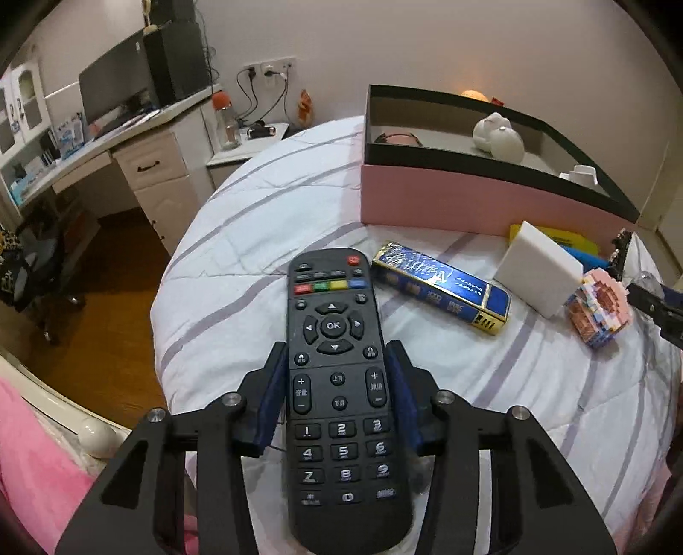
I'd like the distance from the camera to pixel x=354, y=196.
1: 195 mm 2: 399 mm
1

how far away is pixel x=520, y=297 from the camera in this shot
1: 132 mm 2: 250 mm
1

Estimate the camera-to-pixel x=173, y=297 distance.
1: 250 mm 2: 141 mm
2

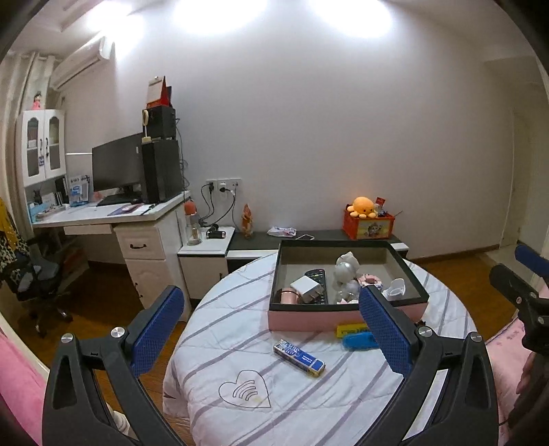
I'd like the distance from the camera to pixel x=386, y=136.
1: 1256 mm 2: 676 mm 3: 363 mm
1

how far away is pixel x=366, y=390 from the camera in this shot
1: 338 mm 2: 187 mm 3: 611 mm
2

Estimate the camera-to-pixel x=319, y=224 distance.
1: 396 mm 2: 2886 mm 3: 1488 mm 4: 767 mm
3

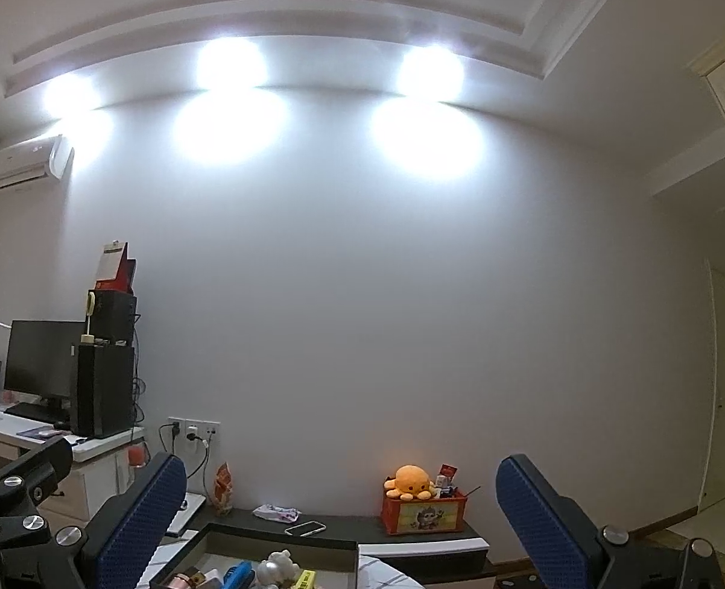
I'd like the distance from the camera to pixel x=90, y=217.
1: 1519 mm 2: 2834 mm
1

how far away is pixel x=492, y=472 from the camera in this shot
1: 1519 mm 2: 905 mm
1

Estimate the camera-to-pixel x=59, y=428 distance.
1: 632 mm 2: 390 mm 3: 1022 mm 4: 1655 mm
3

